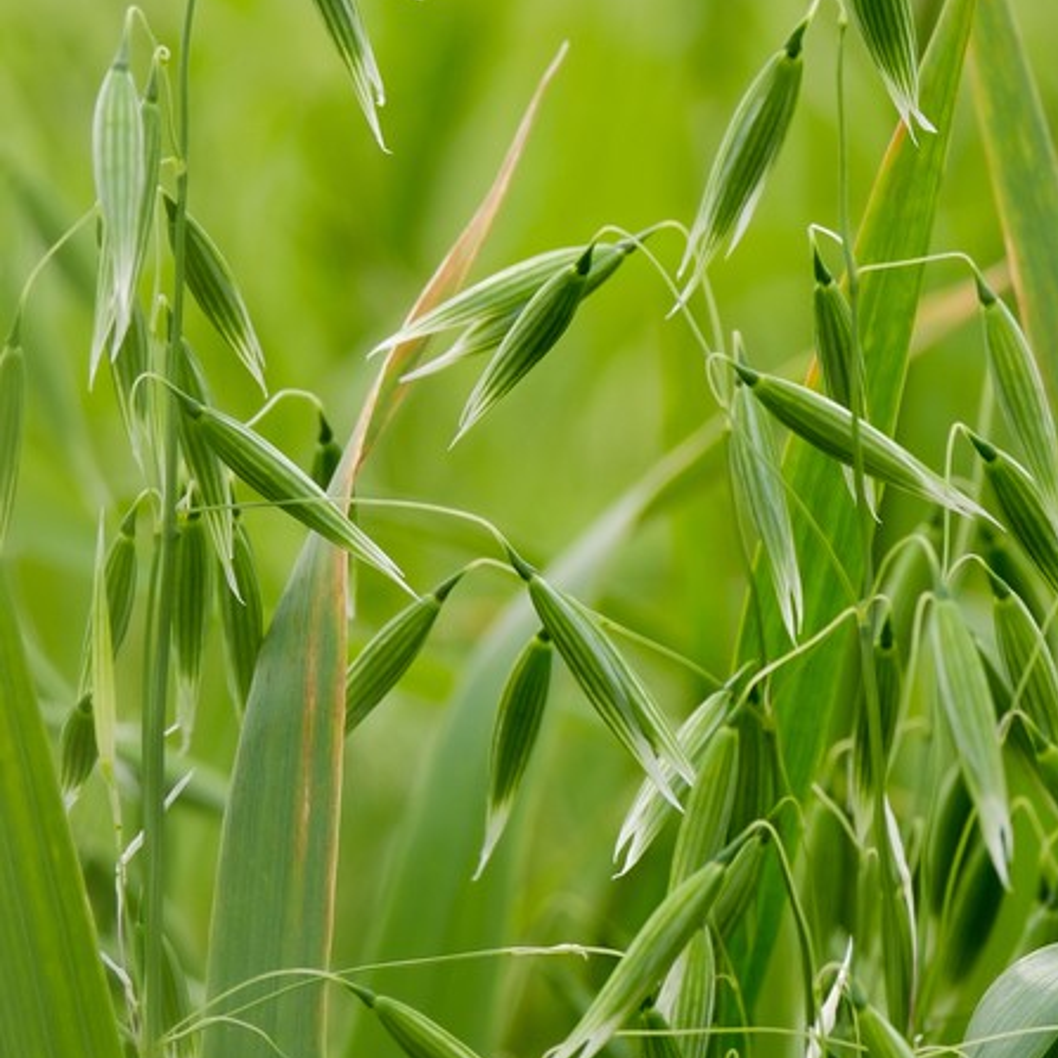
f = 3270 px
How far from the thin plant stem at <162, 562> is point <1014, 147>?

8.7 centimetres

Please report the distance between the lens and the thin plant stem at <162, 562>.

24.3 centimetres

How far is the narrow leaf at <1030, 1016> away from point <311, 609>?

6.3 centimetres

